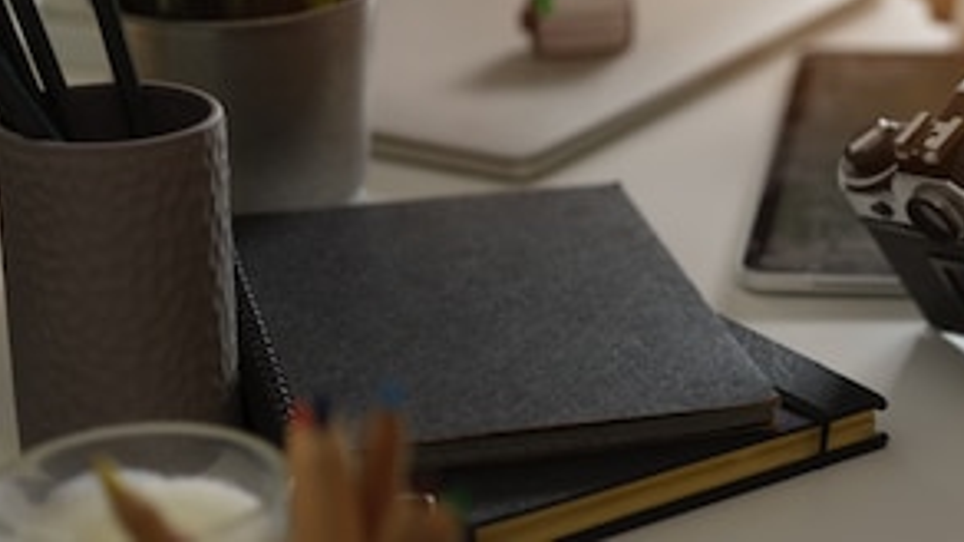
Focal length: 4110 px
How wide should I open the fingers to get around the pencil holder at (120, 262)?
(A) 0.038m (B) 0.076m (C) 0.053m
(B)
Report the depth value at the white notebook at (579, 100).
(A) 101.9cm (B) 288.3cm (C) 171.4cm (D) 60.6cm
(C)
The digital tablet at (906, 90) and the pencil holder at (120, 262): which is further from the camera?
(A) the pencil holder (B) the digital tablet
(B)
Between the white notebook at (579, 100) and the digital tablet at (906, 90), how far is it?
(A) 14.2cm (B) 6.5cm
(A)
